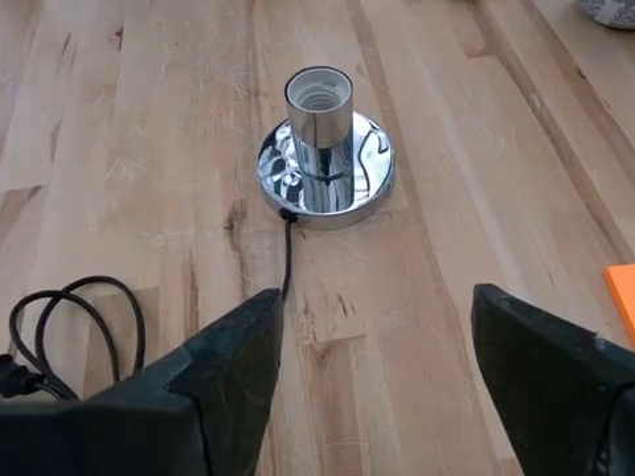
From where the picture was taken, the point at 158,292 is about 28.1 cm away.
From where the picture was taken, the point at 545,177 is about 30.0 cm away.
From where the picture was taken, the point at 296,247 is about 29.0 cm away.
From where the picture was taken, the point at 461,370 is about 23.9 cm away.
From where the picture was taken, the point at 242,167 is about 32.8 cm away.
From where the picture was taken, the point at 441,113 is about 34.0 cm away.
